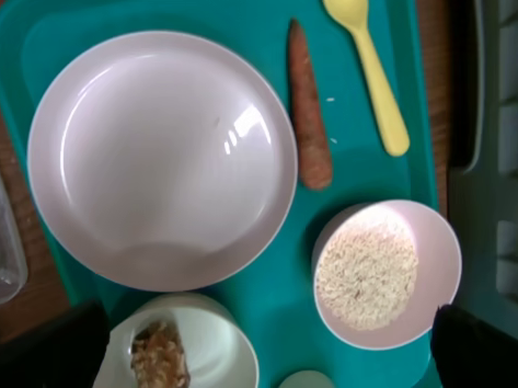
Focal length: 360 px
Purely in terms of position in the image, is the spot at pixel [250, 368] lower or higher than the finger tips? lower
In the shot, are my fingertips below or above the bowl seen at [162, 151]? below
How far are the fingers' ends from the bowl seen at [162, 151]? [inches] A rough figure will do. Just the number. 8
